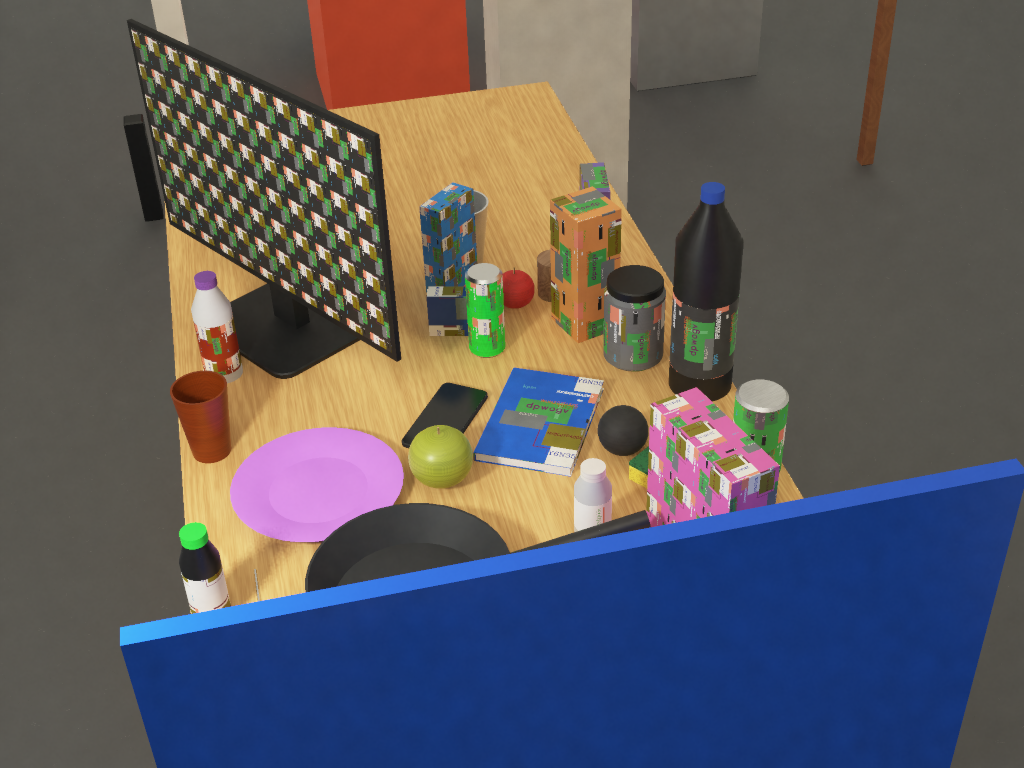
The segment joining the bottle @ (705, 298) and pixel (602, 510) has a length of 0.33 meters.
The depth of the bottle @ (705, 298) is 1.76 meters.
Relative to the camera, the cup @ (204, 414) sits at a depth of 1.74 meters.
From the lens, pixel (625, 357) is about 1.91 meters away.
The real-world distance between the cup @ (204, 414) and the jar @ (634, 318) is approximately 0.59 meters.
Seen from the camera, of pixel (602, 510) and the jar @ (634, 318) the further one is the jar @ (634, 318).
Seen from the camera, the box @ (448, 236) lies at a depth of 1.98 meters.
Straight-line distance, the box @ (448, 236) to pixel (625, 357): 0.32 meters.
